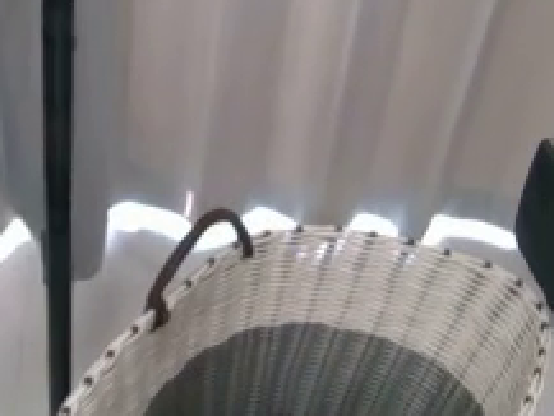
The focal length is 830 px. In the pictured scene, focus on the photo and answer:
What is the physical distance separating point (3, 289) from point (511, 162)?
1.003m

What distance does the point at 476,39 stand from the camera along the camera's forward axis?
1.507m

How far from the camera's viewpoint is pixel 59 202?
751 millimetres

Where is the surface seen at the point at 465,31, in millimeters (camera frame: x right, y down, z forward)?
(326, -311, 1499)

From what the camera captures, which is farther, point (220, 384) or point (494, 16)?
point (494, 16)

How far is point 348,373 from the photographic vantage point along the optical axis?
102.1 centimetres

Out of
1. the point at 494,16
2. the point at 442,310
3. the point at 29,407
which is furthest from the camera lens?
the point at 494,16

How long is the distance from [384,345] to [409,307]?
0.064 metres

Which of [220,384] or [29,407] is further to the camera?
[29,407]

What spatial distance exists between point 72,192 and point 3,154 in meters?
0.088

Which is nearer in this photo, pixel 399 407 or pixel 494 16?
pixel 399 407

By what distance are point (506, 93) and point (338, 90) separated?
329 millimetres

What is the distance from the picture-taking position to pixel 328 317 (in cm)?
97.3

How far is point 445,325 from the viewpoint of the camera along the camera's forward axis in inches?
37.82

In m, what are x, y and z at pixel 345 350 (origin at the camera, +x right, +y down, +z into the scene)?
(0.079, 0.169, 1.004)

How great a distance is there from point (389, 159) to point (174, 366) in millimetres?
861

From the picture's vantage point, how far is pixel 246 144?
5.006 feet

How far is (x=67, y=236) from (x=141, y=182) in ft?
2.520

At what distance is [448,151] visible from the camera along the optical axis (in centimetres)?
165.5

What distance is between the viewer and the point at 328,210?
5.473ft

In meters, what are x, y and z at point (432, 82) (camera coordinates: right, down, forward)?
(0.277, -0.228, 1.543)

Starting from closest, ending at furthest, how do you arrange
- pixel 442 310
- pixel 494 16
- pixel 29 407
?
pixel 442 310, pixel 29 407, pixel 494 16

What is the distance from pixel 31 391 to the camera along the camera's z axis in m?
1.240
